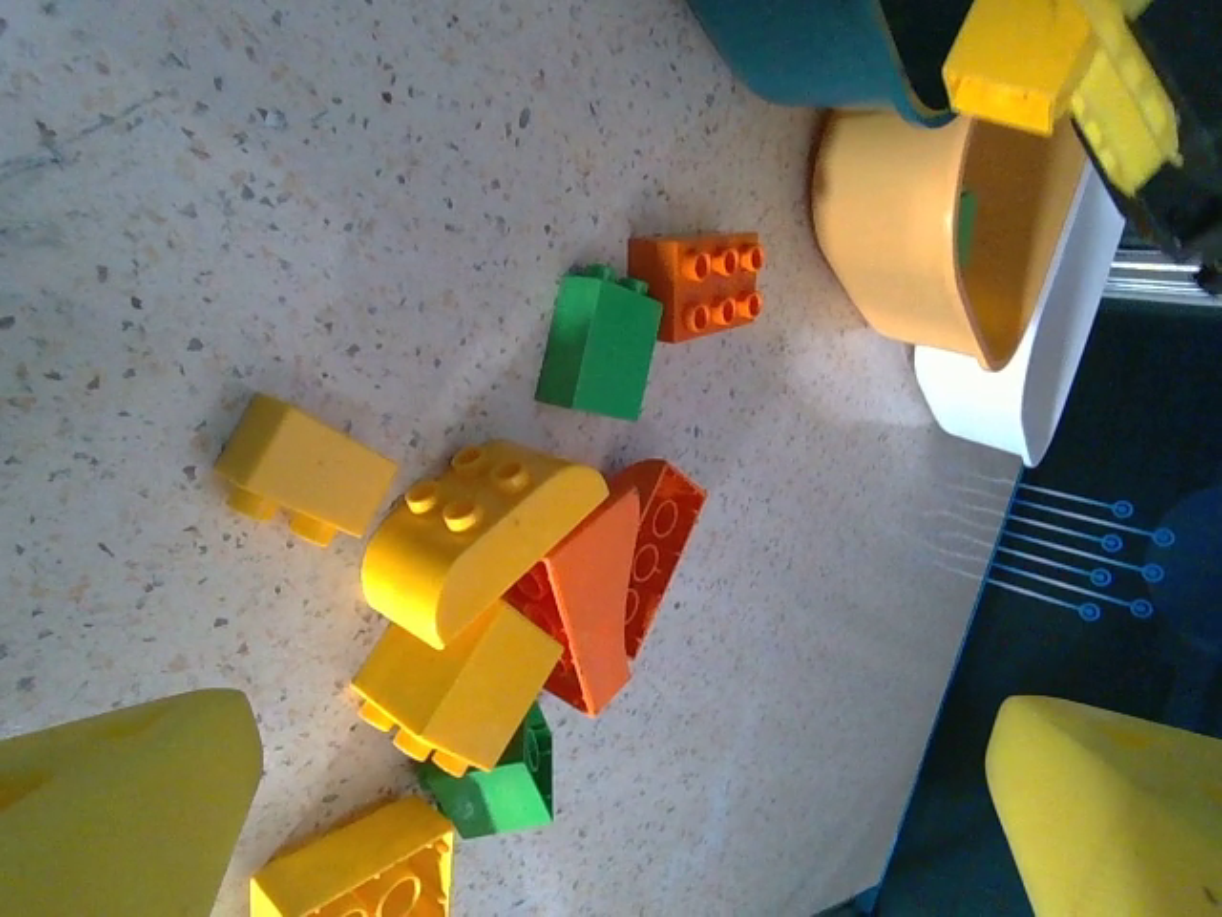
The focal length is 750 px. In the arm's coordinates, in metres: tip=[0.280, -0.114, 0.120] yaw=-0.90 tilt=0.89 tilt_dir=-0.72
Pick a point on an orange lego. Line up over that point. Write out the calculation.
Orange lego: pixel (701, 276)
Spot straight below the gripper: (253, 523)
Offset right in the image ~ 0.141 m
Offset up in the image ~ 0.039 m
Image right, in the arm's axes = (cos(yaw), sin(yaw)) = (cos(-0.90), sin(-0.90)) = (0.622, -0.783)
Image up, in the arm's axes = (-sin(yaw), cos(yaw)) = (0.783, 0.622)
Move = offset right * image right + offset up * image up = 0.141 * (0.622, -0.783) + 0.039 * (0.783, 0.622) = (0.118, -0.086) m
New position = tip + move = (0.280, -0.114) + (0.118, -0.086) = (0.398, -0.200) m
Length of the move = sqrt(0.118**2 + (-0.086)**2) = 0.146 m
Lined up already (within 0.02 m)? 0.146 >= 0.02, so no
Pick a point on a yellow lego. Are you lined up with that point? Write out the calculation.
Yellow lego: pixel (287, 459)
Spot straight below the gripper: (253, 523)
Offset right in the image ~ 0.007 m
Offset up in the image ~ 0.012 m
Image right, in the arm's axes = (cos(yaw), sin(yaw)) = (cos(-0.90), sin(-0.90)) = (0.622, -0.783)
Image up, in the arm's axes = (-sin(yaw), cos(yaw)) = (0.783, 0.622)
Move = offset right * image right + offset up * image up = 0.007 * (0.622, -0.783) + 0.012 * (0.783, 0.622) = (0.014, 0.002) m
New position = tip + move = (0.280, -0.114) + (0.014, 0.002) = (0.294, -0.112) m
Length of the move = sqrt(0.014**2 + 0.002**2) = 0.014 m
Lined up (within 0.02 m)? 0.014 < 0.02, so yes
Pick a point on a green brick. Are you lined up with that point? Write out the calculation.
Green brick: pixel (604, 319)
Spot straight below the gripper: (253, 523)
Offset right in the image ~ 0.104 m
Offset up in the image ~ 0.030 m
Image right, in the arm's axes = (cos(yaw), sin(yaw)) = (cos(-0.90), sin(-0.90)) = (0.622, -0.783)
Image up, in the arm's axes = (-sin(yaw), cos(yaw)) = (0.783, 0.622)
Move = offset right * image right + offset up * image up = 0.104 * (0.622, -0.783) + 0.030 * (0.783, 0.622) = (0.088, -0.063) m
New position = tip + move = (0.280, -0.114) + (0.088, -0.063) = (0.368, -0.177) m
Length of the move = sqrt(0.088**2 + (-0.063)**2) = 0.108 m
Lined up (within 0.02 m)? 0.108 >= 0.02, so no
